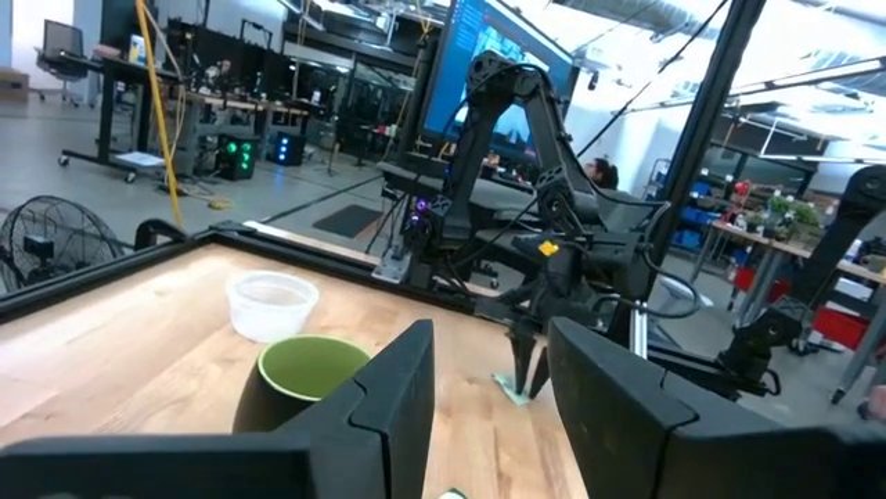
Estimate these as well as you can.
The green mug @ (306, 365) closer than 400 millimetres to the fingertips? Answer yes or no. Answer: yes
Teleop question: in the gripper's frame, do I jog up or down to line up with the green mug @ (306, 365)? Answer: down
